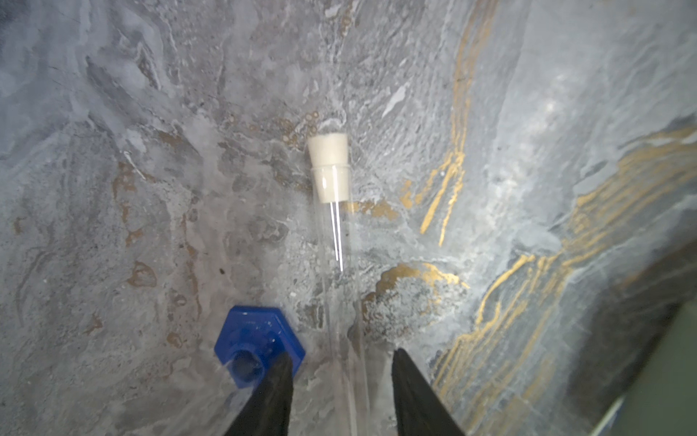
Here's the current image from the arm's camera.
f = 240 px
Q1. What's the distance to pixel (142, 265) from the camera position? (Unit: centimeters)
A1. 11.9 cm

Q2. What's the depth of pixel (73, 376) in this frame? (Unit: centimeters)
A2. 13.8 cm

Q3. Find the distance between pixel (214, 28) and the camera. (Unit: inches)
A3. 3.8 in

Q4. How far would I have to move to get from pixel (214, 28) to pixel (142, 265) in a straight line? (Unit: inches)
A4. 4.2 in

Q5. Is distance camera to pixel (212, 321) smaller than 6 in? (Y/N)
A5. Y

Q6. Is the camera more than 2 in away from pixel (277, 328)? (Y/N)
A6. Y

